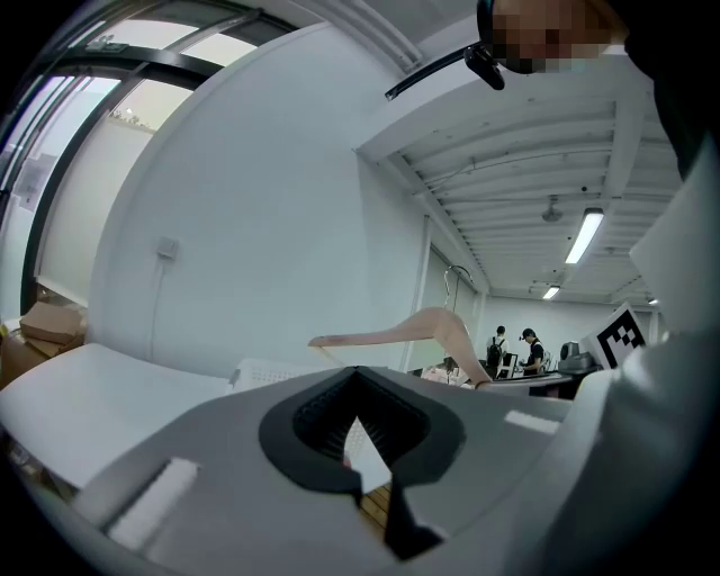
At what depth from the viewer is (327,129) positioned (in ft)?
3.319

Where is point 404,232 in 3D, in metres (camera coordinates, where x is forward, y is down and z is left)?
(1.623, -0.532, -0.455)

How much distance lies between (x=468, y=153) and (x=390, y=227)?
41.01 inches

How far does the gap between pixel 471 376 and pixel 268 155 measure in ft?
4.122

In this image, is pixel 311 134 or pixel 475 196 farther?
pixel 475 196

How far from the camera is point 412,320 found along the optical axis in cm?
23.5

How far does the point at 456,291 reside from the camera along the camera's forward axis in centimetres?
310.1

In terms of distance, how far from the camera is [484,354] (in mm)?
3890

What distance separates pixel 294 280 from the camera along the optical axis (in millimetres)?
934

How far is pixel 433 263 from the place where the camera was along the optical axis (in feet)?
7.949

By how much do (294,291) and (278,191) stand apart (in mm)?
587

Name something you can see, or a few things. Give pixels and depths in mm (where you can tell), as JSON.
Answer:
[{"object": "container", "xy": [270, 370], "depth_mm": 479}, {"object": "hanger", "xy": [419, 327]}]

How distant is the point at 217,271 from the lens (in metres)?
0.677

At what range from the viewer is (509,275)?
311.9cm

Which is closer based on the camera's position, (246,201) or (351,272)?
(246,201)

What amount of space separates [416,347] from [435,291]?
2.958 ft

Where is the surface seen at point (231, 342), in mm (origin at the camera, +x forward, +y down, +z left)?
(714, 289, 644)

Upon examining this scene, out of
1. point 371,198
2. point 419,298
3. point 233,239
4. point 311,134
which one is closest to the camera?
point 233,239
